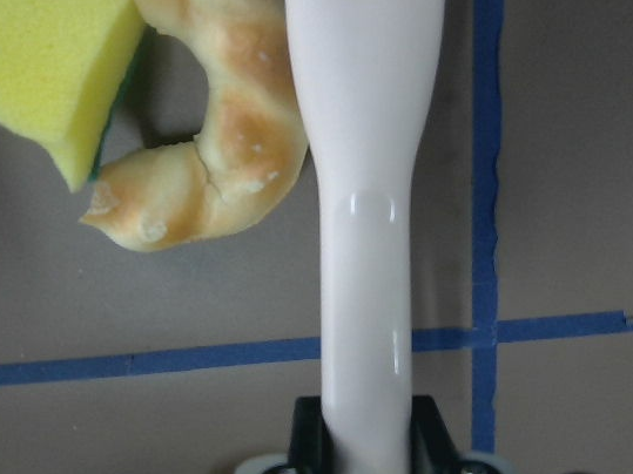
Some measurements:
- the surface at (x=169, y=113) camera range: 19cm
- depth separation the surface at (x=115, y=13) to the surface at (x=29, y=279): 4cm
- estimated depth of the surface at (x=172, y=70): 18cm
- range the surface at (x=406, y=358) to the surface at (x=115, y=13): 13cm
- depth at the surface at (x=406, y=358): 14cm
